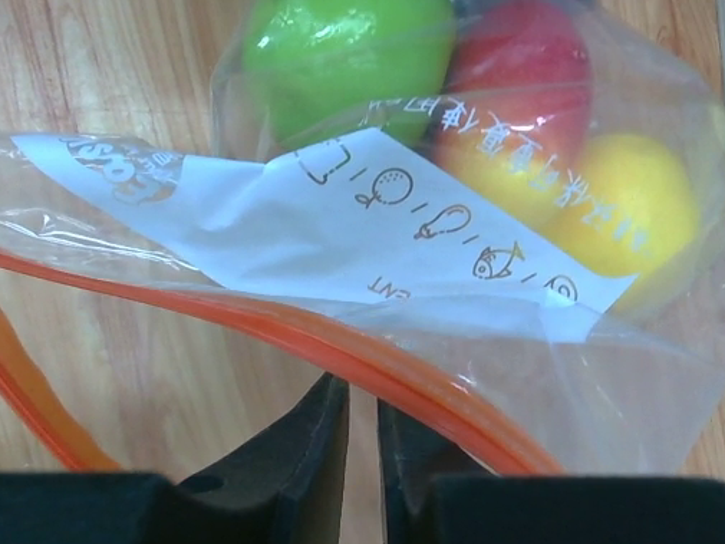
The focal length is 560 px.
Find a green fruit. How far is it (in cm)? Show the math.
Position in the image: (340, 39)
Endpoints: (241, 58), (450, 58)
Span in pixels = 450 - 241 = 209 px
Actual span ≈ 6.9 cm
Depth = focal length * actual span / span in pixels = 560 * 6.9 / 209 = 18.5 cm
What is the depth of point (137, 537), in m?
0.034
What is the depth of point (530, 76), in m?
0.192
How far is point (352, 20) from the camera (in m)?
0.174
